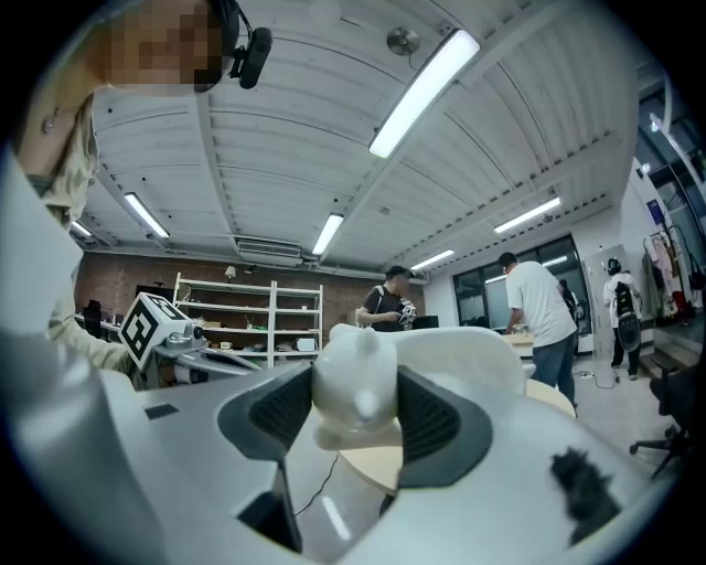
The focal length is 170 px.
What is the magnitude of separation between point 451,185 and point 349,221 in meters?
1.670

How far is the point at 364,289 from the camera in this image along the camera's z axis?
16.351 feet

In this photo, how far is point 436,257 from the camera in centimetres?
374.0

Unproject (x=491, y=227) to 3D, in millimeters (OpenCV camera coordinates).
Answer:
(3034, -1273, 3004)

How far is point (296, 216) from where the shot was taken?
9.036ft

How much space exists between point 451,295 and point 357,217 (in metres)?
4.201

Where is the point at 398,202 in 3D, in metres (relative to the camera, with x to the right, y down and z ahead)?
(0.693, -1.322, 2.467)

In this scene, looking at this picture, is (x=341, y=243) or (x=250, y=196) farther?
(x=341, y=243)

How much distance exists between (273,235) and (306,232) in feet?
2.483

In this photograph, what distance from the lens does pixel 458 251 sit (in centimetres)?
422.9

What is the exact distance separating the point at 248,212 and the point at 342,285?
2.964 metres

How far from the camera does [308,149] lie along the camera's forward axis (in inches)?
60.56

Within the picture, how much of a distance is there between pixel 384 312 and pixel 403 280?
396mm

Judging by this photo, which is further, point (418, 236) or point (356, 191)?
point (418, 236)

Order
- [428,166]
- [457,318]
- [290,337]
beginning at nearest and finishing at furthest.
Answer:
[428,166], [290,337], [457,318]

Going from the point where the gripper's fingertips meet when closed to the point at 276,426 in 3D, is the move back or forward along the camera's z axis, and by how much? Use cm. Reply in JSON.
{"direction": "back", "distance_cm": 3.8}

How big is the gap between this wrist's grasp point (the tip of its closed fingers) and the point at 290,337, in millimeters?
4000

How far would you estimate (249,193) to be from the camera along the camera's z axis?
2066 mm

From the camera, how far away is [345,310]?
455.8cm

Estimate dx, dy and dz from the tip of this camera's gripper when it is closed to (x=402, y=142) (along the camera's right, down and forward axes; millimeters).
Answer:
(456, -1425, 1183)

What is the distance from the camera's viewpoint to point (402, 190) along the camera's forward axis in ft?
7.223

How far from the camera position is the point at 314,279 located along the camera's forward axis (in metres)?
4.375

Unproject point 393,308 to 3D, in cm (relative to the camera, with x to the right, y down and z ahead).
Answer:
(36.9, 23.3, 159.7)

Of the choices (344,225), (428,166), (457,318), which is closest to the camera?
(428,166)

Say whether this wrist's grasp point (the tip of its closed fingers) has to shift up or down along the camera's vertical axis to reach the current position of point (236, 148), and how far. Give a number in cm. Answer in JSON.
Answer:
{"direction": "up", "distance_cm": 161.1}

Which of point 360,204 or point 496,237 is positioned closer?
point 360,204

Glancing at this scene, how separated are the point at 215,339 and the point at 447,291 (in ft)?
21.966
